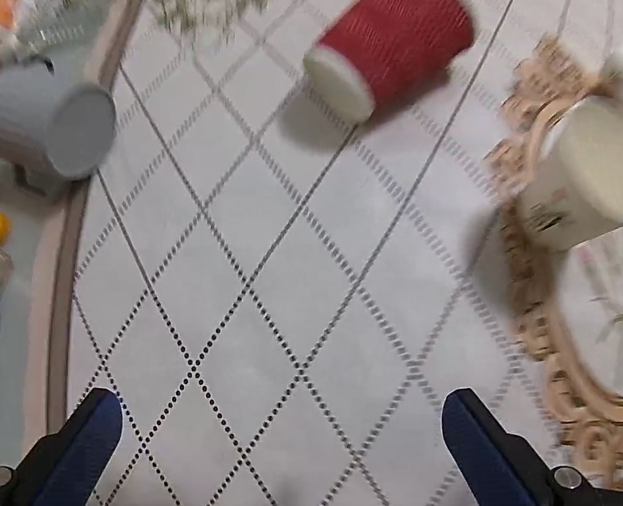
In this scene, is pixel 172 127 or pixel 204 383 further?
pixel 172 127

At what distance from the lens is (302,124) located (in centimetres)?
28.7

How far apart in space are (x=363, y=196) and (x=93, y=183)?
0.685 feet

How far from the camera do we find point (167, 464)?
222 mm

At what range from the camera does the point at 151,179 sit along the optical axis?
0.927ft

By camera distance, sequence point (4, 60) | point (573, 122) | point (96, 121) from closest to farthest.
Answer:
point (573, 122), point (96, 121), point (4, 60)

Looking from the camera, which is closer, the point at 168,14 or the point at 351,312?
the point at 351,312

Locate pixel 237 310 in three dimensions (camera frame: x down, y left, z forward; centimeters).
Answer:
(3.6, 4.6, 25.0)

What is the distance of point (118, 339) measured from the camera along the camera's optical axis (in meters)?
0.248

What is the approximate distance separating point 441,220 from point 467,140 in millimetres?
70

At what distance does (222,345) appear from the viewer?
0.244 meters

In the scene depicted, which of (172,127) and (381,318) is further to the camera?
(172,127)

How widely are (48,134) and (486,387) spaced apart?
1.081 feet

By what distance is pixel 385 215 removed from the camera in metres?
0.262

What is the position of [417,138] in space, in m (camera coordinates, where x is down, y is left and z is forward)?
(-0.083, -0.077, 0.278)

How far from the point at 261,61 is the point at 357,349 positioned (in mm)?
237

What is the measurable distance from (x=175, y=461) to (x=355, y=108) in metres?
0.259

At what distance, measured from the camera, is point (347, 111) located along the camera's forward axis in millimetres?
270

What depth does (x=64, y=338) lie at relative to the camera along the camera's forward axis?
0.251m

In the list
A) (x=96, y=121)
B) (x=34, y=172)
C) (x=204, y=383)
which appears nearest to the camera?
(x=204, y=383)

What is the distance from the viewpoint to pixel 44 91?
226 mm

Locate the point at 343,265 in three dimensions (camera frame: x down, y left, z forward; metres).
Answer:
(0.008, -0.020, 0.254)

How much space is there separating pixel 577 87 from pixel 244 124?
0.975 ft
